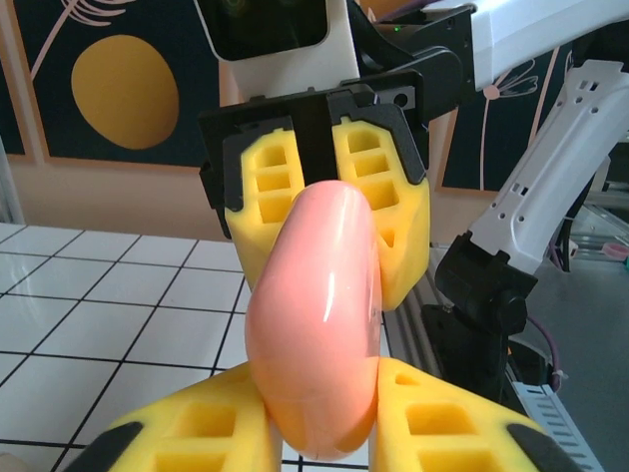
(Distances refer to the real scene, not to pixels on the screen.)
Q1. need distance pixel (160, 30) to pixel (485, 108)
A1. 53.3 centimeters

Q2. What's the distance to pixel (67, 357) from the camera position?
A2. 42.4 centimeters

Q3. Checking: how far is pixel (485, 108) from my camera right now?
A3. 64.2 centimeters

Q4. Find the depth of pixel (261, 111).
A4. 15.4 centimeters

Q5. Estimate how far pixel (261, 111) lies from pixel (67, 357) in the physical scene.
A5. 40.8 centimeters

